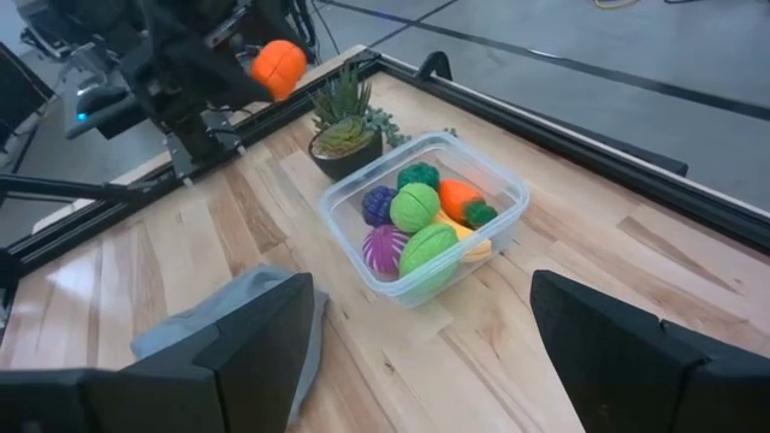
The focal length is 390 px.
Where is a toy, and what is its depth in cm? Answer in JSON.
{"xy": [415, 205], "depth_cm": 37.2}
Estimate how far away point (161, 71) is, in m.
0.322
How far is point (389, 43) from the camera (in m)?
3.204
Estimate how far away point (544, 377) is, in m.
0.302
